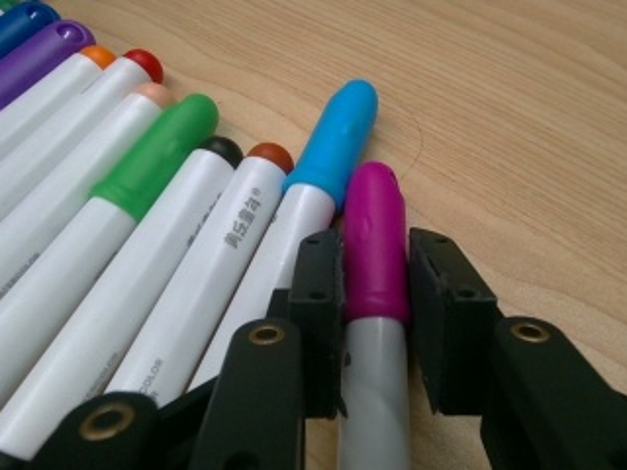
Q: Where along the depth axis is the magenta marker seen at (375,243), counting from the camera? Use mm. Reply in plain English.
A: The magenta marker seen at (375,243) has a depth from the camera of 88mm.
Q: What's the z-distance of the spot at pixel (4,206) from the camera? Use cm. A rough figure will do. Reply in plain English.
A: The z-distance from the camera to the spot at pixel (4,206) is 12cm.
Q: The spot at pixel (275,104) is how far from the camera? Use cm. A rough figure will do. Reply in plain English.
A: The distance from the camera to the spot at pixel (275,104) is 16cm.
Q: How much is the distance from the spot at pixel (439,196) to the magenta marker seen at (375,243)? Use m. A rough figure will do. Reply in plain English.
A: The straight-line distance between the spot at pixel (439,196) and the magenta marker seen at (375,243) is 0.05m.
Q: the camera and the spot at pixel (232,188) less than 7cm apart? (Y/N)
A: N
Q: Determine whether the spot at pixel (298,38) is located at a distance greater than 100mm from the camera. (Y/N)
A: Y
